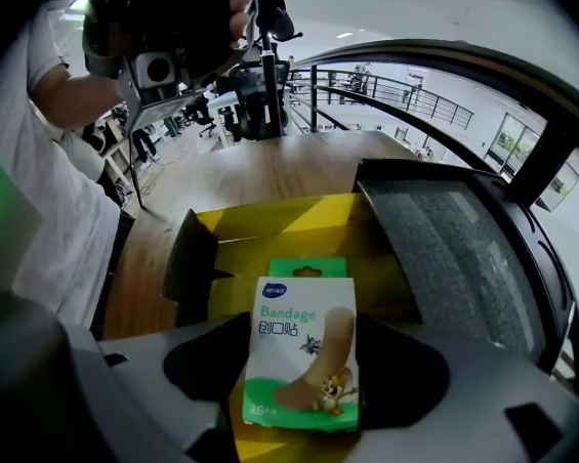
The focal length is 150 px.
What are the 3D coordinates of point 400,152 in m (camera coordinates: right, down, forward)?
(0.231, -0.172, 0.266)

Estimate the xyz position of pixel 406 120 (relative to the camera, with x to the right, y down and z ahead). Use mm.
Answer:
(331, -328, 328)

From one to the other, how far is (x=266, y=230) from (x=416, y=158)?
335 mm

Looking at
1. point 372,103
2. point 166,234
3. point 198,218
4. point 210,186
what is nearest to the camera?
point 198,218

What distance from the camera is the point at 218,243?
0.165 meters

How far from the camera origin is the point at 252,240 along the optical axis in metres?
0.162

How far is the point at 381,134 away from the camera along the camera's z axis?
32.4 cm

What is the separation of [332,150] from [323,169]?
3.00 inches

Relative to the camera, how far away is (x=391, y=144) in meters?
0.287

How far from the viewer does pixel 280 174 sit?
240 millimetres

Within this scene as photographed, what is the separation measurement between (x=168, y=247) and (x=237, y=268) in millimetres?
116

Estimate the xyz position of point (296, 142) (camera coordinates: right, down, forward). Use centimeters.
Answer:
(1.4, -19.0, 30.9)

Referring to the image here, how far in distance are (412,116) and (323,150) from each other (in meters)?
0.316

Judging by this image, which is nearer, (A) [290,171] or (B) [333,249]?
(B) [333,249]

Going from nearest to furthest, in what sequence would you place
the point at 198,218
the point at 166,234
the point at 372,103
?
the point at 198,218, the point at 166,234, the point at 372,103

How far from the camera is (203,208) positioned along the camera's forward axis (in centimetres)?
21.4

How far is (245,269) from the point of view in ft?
0.469

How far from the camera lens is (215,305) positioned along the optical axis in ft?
0.409

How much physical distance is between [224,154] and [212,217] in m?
0.248

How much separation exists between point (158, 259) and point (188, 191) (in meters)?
0.136

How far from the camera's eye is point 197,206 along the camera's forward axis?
0.219 meters

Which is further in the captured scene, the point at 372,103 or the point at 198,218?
the point at 372,103

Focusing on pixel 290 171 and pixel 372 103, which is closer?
pixel 290 171
